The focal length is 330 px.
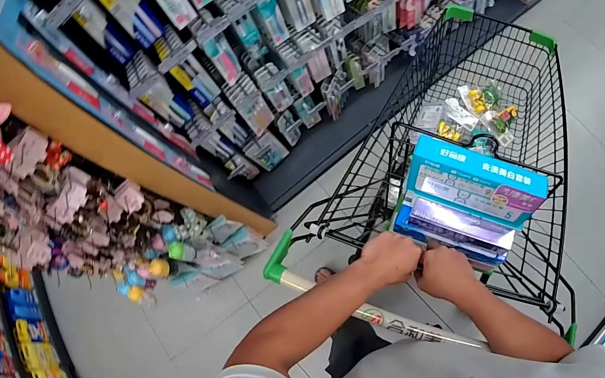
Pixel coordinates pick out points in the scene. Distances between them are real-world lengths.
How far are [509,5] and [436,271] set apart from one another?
1.784 m

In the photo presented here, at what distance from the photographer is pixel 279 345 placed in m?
0.361

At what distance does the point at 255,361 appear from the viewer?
34.5cm

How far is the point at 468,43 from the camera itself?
1.402m

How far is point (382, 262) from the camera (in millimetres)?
495

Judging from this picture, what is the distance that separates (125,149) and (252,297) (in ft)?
3.333

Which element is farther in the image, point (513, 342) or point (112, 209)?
point (112, 209)

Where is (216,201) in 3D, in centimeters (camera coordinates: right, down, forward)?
(-26.5, 4.2, 100.4)

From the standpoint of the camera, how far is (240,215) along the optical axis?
114.1 cm

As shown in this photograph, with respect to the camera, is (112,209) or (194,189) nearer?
(112,209)

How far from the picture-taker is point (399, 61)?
1416 millimetres

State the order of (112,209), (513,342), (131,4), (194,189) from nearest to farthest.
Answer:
1. (513,342)
2. (131,4)
3. (112,209)
4. (194,189)

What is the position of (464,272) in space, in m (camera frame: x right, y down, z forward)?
(0.237, 0.133, 0.451)

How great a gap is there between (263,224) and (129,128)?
728 millimetres

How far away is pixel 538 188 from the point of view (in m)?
0.408

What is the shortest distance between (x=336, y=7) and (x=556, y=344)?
0.985 metres

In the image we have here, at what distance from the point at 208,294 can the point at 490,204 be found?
1353 mm

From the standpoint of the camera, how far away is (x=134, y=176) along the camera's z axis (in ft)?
2.307

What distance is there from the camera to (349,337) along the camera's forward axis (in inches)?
30.75

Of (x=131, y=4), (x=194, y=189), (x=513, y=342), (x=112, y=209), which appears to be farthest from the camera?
(x=194, y=189)

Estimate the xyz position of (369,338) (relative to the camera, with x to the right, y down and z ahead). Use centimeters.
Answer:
(14.4, 36.4, 73.5)

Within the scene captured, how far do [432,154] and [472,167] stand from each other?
0.065 m
